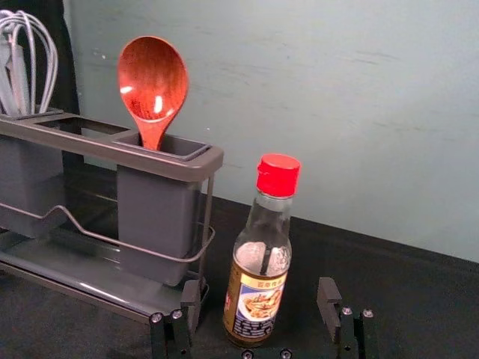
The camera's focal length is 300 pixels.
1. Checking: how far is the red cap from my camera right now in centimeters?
19.5 centimeters
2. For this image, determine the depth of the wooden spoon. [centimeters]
24.4 centimeters
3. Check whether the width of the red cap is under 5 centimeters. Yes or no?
yes
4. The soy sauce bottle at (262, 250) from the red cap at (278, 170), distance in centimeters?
6.5 centimeters
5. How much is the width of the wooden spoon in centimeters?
5.8 centimeters
